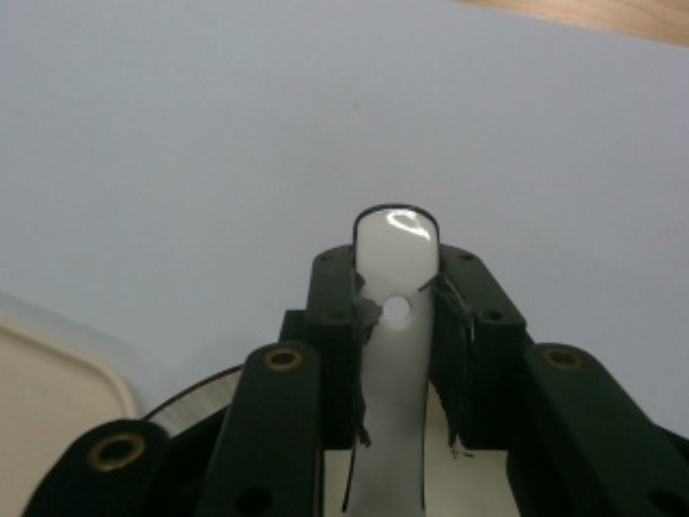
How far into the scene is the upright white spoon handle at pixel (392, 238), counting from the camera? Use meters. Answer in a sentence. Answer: The upright white spoon handle at pixel (392, 238) sits 0.112 meters from the camera.
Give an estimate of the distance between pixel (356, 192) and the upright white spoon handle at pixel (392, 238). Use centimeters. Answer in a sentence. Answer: The upright white spoon handle at pixel (392, 238) lies at a distance from pixel (356, 192) of about 10.3 centimeters.
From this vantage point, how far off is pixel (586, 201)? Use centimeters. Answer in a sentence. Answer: The camera sees pixel (586, 201) at a depth of 20.5 centimeters.
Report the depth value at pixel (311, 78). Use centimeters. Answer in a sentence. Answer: Measured from the camera, pixel (311, 78) is 24.0 centimeters away.
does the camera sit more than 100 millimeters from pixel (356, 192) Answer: Yes
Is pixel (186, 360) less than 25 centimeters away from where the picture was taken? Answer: Yes
